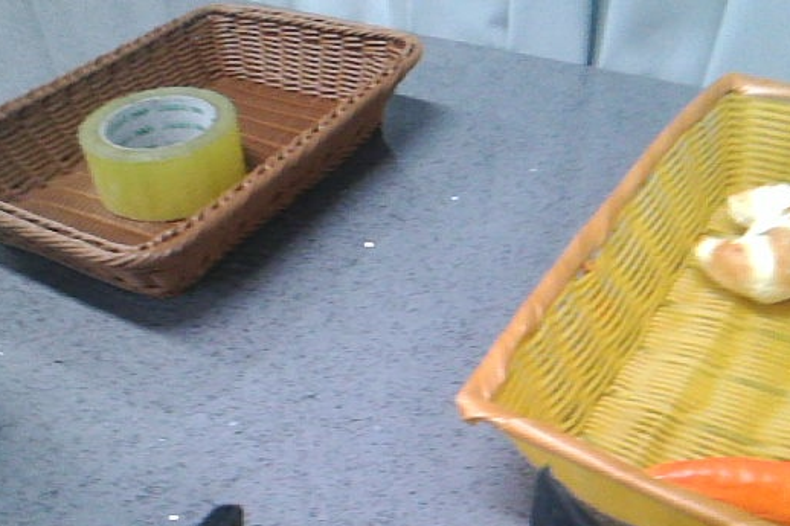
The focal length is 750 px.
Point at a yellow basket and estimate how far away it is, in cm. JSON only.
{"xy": [627, 366], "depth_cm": 41.4}
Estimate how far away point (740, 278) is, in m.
0.434
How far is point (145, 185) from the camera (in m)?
0.515
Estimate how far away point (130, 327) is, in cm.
48.0
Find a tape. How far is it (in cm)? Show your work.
Location: (162, 148)
Endpoints: (90, 172), (238, 135)
Apparent size = √((238 - 90)² + (172 - 135)²) = 153 px
Physical size ≈ 10.5 cm
Distance = focal length × physical size / apparent size = 750 × 10.5 / 153 = 51.5 cm
